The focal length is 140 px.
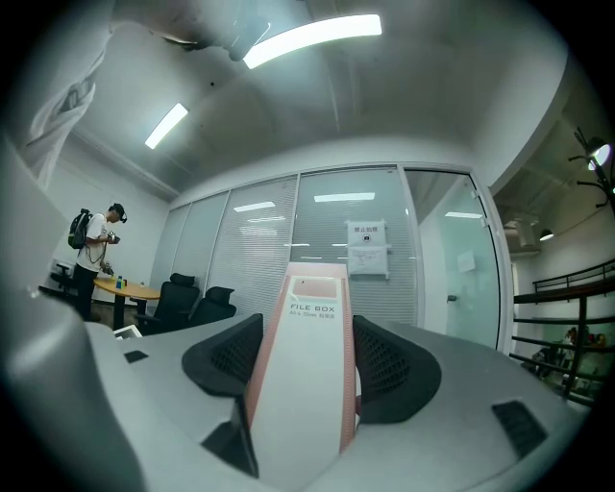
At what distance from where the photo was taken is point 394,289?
1010 mm

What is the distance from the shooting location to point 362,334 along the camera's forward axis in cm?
7.7

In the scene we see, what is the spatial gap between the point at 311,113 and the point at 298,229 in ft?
6.076

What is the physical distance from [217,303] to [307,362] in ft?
4.769

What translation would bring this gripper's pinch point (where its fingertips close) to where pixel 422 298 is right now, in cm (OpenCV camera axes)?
(89.8, 35.3, 79.4)

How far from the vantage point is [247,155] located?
6.955 ft

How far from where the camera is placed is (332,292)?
10.3 centimetres

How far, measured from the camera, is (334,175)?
1.485 m

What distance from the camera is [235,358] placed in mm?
60

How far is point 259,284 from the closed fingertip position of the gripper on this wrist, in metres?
1.367

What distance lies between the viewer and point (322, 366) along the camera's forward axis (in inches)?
2.64

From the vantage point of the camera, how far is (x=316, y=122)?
1.776 meters

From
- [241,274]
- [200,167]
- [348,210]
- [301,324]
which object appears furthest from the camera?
[200,167]

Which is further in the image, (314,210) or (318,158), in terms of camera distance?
(318,158)

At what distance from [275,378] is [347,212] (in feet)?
4.475

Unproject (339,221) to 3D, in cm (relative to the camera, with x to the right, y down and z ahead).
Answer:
(31.1, -22.1, 130.8)

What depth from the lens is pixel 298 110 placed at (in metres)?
1.662

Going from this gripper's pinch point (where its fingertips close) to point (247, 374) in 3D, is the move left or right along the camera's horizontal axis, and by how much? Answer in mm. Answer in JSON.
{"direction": "left", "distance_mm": 28}

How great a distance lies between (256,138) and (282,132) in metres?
0.516

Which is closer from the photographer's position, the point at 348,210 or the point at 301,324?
the point at 301,324

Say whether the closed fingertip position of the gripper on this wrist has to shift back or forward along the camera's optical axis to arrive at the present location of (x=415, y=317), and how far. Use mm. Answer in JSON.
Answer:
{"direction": "forward", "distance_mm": 788}

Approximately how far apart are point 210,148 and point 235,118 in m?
0.895

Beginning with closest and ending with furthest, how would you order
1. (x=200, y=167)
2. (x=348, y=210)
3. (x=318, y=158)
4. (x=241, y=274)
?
(x=348, y=210)
(x=241, y=274)
(x=318, y=158)
(x=200, y=167)

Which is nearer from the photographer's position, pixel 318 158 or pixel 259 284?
pixel 259 284

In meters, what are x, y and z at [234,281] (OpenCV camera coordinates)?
(-0.769, 0.387, 1.463)

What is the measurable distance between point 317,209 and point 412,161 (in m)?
1.183

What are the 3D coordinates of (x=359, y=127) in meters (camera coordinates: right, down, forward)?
(0.732, -1.603, 1.582)
